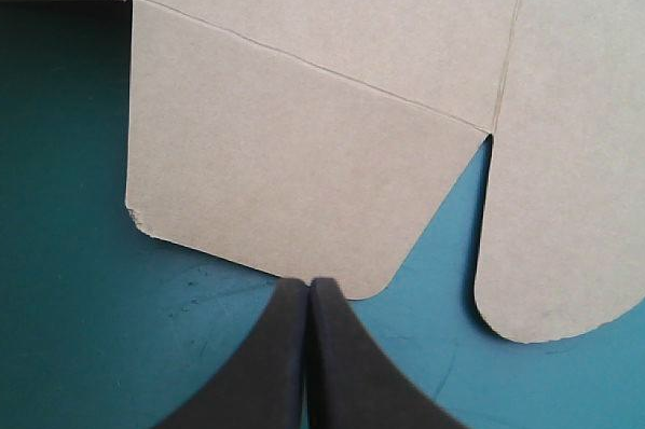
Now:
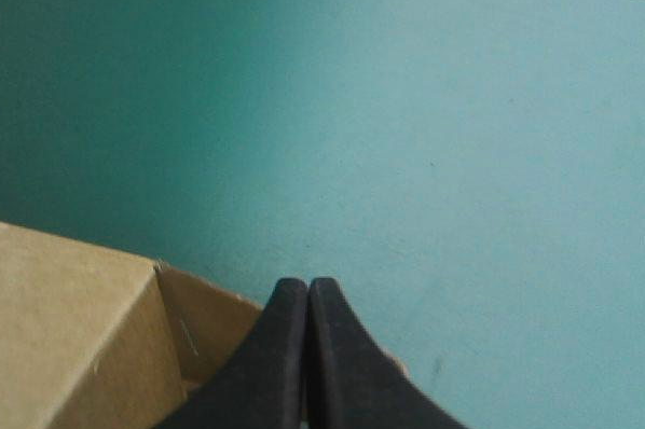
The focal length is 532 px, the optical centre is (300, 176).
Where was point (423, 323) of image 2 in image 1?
out of view
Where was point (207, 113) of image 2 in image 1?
out of view
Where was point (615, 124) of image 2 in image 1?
out of view
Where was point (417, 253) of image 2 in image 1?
out of view
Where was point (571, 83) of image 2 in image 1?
out of view
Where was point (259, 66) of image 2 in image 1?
out of view
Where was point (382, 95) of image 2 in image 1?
out of view
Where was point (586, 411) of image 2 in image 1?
out of view
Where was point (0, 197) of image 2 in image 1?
out of view
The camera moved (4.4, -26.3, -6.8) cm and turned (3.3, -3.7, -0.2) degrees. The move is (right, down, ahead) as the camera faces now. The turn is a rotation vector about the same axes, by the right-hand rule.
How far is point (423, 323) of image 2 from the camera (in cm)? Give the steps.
Same point in image 1: out of view, so can't triangulate
Depth ≈ 37.7 cm
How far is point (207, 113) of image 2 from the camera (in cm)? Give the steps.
Same point in image 1: out of view, so can't triangulate
Depth ≈ 43.9 cm
